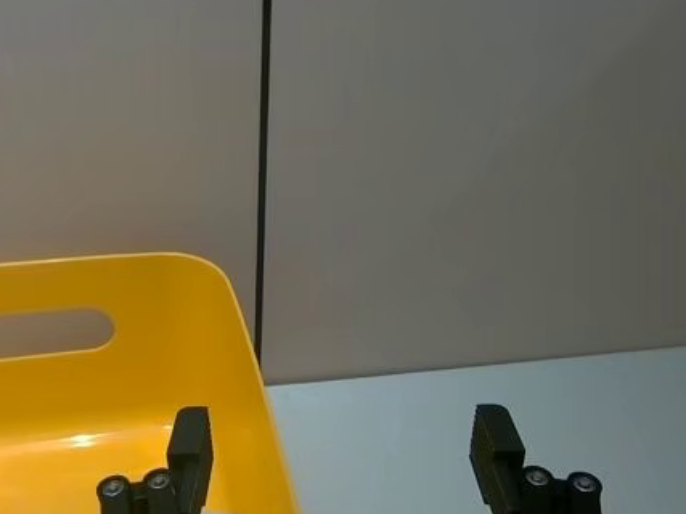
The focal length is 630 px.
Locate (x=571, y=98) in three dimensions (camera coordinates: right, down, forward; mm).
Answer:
(120, -83, 346)

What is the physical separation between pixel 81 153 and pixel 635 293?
0.37 m

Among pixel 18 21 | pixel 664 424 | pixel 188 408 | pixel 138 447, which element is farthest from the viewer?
pixel 664 424

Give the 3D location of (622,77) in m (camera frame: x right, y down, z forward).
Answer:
(0.146, -0.094, 0.347)

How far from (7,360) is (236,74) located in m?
0.19

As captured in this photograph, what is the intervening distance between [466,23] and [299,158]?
0.335 feet

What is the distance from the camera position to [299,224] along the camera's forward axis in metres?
0.35

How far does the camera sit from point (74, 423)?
35.7 cm

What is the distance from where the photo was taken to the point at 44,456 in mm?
345

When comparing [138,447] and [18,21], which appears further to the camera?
[138,447]

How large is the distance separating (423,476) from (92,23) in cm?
29.6

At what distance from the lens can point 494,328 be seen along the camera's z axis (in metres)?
0.44

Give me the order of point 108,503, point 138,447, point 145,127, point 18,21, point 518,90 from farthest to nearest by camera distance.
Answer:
point 138,447 → point 518,90 → point 145,127 → point 18,21 → point 108,503

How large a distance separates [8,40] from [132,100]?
0.182ft

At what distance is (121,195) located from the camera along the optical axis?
0.32 meters

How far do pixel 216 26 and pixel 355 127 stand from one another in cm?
8.5

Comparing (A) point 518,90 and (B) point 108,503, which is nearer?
(B) point 108,503

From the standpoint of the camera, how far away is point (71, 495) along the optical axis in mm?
329

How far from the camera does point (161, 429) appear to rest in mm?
371

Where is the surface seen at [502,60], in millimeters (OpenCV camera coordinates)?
(78, -97, 325)

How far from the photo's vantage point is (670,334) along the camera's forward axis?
48.7cm

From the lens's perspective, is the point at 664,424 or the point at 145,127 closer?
the point at 145,127

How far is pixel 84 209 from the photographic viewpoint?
12.42 inches
